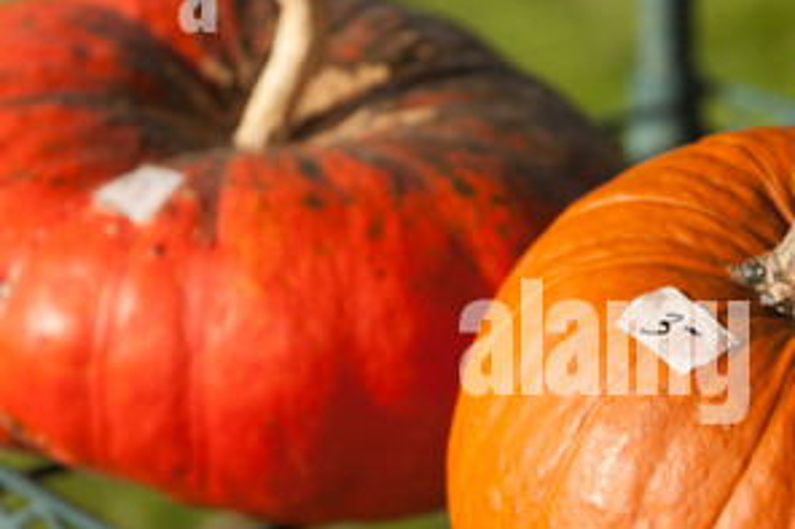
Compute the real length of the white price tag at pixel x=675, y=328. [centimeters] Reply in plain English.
Somewhere around 3.2 cm.
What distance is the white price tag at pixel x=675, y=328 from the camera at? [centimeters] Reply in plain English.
Close to 81.9 cm.
